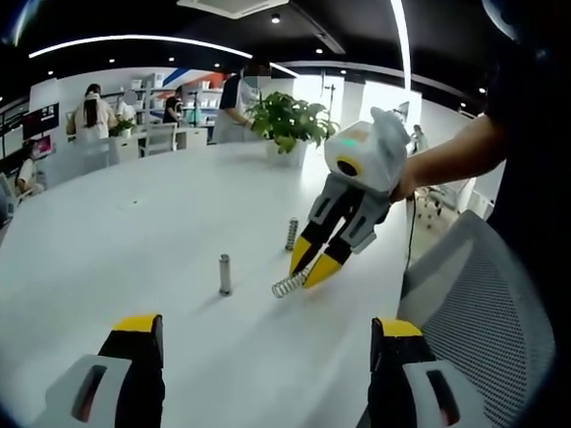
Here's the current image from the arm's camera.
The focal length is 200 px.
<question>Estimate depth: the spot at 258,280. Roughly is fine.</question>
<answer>approximately 26 cm</answer>
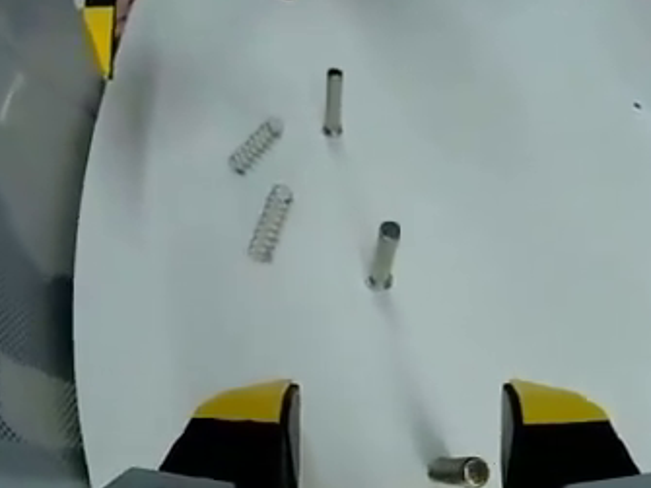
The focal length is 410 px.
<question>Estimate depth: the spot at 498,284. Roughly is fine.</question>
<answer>approximately 25 cm</answer>
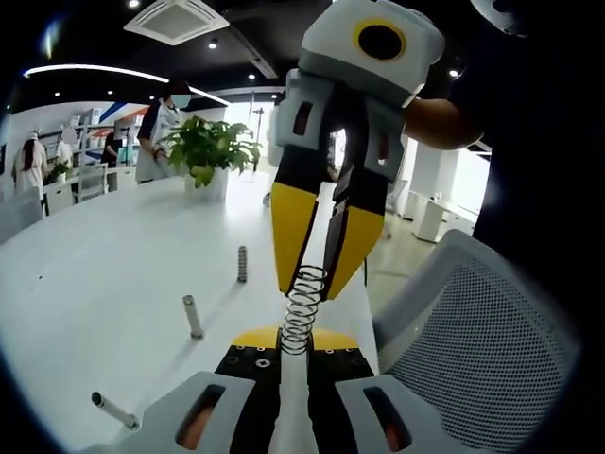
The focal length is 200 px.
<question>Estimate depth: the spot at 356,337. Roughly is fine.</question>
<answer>approximately 21 cm</answer>
